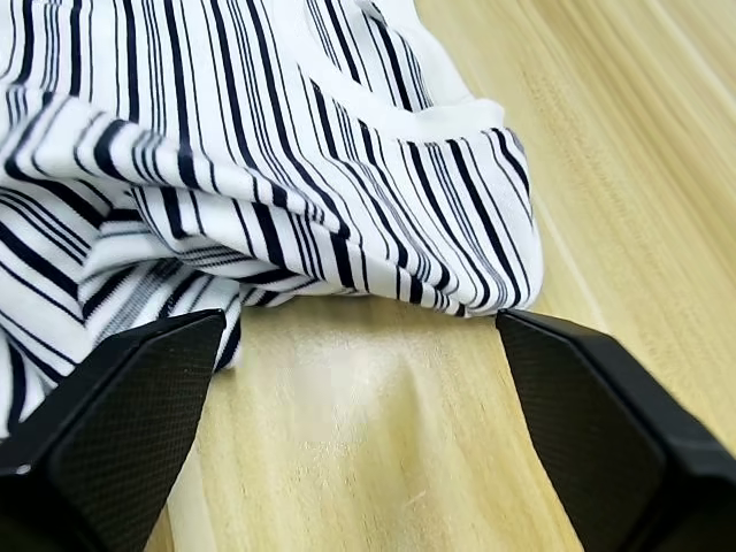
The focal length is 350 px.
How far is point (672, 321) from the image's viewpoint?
18.0 cm

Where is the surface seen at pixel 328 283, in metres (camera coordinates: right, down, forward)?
(-0.013, -0.004, 0.129)

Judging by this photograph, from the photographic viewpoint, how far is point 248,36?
0.576 feet

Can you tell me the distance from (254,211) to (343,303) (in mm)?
52

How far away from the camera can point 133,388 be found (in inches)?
2.45

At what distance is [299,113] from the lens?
0.542ft

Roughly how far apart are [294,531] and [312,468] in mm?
19

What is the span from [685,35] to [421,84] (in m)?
0.283

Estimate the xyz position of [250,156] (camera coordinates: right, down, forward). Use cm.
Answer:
(-4.8, -5.9, 14.8)

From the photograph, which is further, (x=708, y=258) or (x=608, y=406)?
(x=708, y=258)

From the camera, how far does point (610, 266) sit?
18.4 cm

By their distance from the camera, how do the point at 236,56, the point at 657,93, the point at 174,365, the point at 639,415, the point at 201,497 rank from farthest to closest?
the point at 657,93, the point at 236,56, the point at 201,497, the point at 174,365, the point at 639,415

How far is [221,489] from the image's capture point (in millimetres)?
116

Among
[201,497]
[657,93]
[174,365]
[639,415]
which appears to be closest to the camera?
[639,415]

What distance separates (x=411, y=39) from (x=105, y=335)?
0.689ft

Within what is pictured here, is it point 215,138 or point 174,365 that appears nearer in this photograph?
point 174,365

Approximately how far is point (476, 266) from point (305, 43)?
0.146m

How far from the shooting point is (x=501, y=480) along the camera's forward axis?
134 millimetres

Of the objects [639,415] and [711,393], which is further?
[711,393]

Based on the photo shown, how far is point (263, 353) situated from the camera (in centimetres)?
13.3

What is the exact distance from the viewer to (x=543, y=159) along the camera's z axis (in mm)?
202

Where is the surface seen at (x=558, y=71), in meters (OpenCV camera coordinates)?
(0.131, -0.151, 0.235)

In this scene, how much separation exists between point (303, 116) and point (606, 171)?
0.181 metres
